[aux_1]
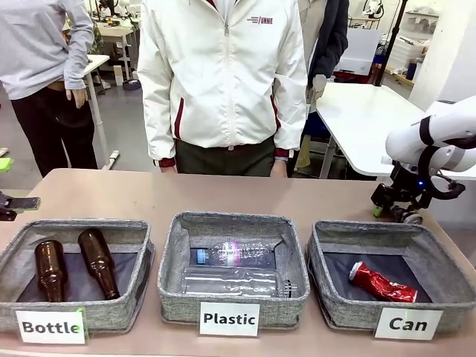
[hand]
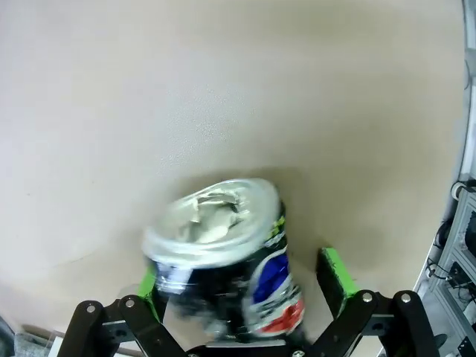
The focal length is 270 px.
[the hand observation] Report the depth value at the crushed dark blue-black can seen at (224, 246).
Around 10.3 centimetres.
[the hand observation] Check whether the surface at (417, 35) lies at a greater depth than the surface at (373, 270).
No.
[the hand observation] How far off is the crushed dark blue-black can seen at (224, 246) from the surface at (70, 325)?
Around 6.8 centimetres.
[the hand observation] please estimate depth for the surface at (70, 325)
Around 7.5 centimetres.
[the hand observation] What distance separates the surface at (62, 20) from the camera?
Around 10.0 centimetres.
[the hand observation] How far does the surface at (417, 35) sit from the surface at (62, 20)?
Around 17.8 centimetres.
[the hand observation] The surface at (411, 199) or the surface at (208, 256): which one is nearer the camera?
The surface at (208, 256).
